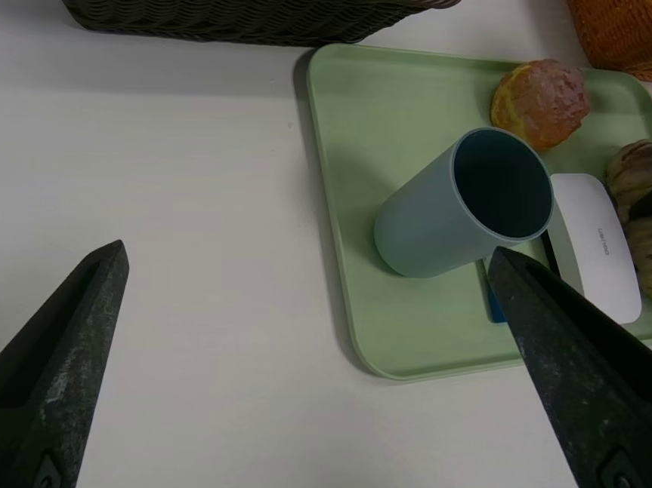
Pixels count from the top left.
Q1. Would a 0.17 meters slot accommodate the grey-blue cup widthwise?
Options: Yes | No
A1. Yes

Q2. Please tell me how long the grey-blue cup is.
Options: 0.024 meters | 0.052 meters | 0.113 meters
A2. 0.113 meters

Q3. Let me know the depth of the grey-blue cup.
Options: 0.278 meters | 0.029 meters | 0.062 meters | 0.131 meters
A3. 0.278 meters

